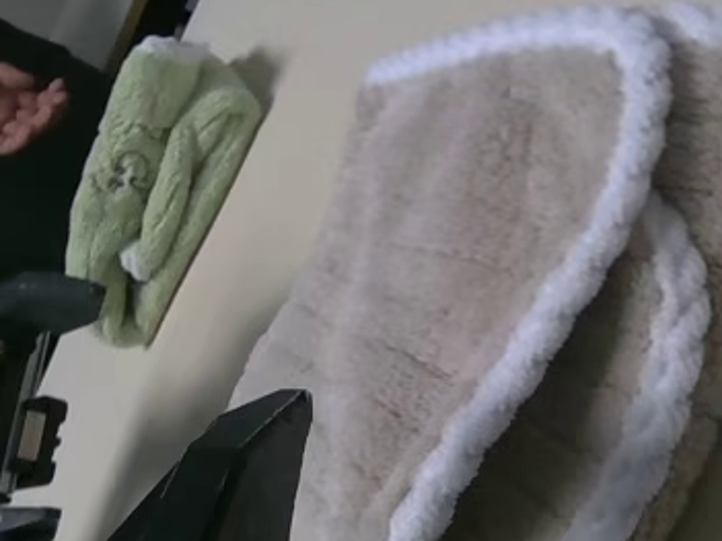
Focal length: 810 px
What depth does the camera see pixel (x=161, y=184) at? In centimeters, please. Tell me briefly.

The estimated depth of pixel (x=161, y=184) from the camera is 47.3cm.

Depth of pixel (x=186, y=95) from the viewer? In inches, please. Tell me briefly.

Pixel (x=186, y=95) is at a depth of 18.5in.

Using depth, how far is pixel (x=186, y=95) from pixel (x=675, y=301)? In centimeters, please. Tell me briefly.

The real-world distance between pixel (x=186, y=95) and pixel (x=675, y=301) is approximately 37.9cm.

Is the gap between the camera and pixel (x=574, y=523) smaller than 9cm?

nope

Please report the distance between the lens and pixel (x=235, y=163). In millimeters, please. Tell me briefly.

The range from the camera to pixel (x=235, y=163) is 470mm.

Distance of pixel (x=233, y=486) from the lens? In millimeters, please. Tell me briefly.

Pixel (x=233, y=486) appears at a camera distance of 99mm.

